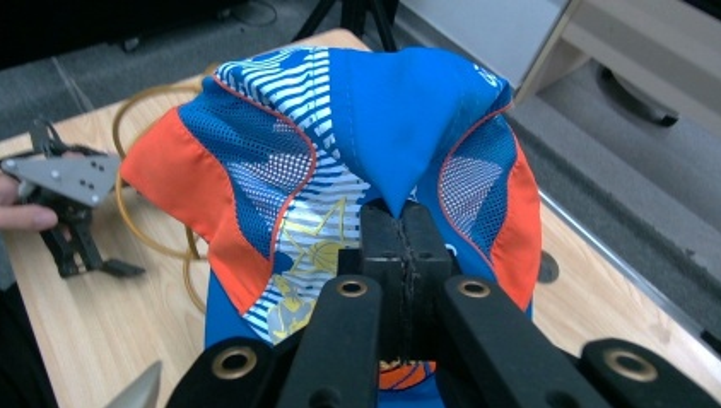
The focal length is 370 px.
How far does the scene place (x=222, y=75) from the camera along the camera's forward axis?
12.5cm

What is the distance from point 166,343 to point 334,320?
0.39 m

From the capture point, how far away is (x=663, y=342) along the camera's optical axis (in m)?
0.44

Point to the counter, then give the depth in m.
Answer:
[93, 340], 0.374 m

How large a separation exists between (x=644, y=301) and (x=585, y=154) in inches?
46.53

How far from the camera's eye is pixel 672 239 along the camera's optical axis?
1.29m

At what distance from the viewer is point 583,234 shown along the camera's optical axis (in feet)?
4.15

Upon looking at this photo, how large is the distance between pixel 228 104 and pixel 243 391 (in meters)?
0.10

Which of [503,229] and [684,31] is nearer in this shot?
[503,229]

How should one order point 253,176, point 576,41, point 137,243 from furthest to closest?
1. point 576,41
2. point 137,243
3. point 253,176

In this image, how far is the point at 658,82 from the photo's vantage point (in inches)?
46.03

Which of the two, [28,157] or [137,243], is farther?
[137,243]

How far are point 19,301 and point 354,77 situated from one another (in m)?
0.55

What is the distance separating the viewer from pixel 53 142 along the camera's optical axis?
351 millimetres

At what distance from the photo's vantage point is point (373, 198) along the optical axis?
12.1 centimetres

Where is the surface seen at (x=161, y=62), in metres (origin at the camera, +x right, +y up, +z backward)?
(-0.811, 0.578, -1.503)

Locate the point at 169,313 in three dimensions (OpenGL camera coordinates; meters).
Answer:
(-0.205, -0.117, -0.396)

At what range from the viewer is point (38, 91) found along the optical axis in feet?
4.41
